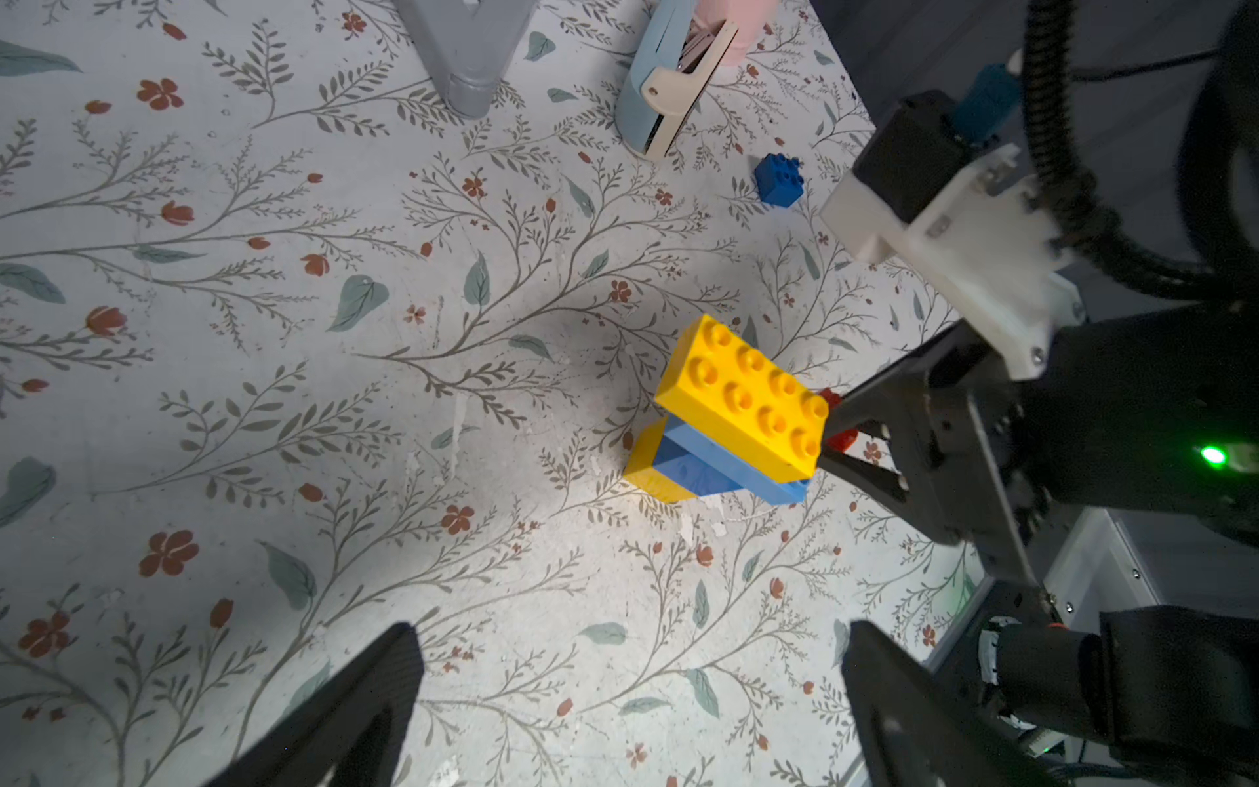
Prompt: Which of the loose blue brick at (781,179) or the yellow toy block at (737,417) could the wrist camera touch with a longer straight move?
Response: The loose blue brick.

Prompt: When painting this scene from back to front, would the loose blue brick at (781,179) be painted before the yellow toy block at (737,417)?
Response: Yes.

